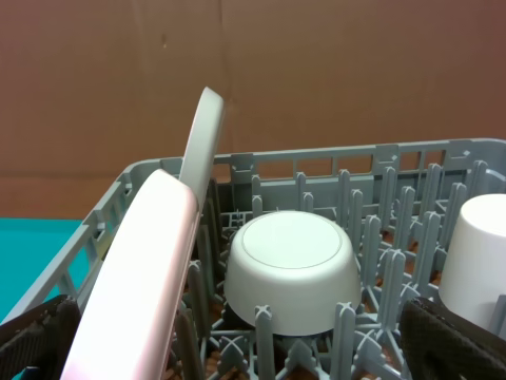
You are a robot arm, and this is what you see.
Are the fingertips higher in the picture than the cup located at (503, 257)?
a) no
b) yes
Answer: a)
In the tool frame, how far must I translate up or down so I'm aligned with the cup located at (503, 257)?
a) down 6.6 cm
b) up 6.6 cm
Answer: a)
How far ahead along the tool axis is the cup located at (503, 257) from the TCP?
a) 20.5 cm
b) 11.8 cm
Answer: b)
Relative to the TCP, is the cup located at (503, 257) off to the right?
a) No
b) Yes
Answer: b)
